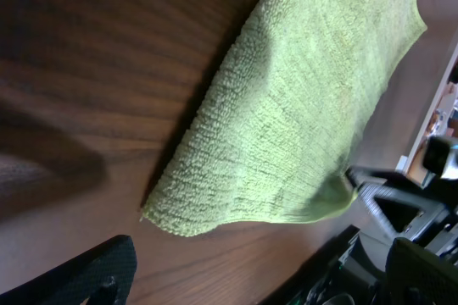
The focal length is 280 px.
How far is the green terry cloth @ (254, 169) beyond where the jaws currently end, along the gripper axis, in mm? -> 88 millimeters
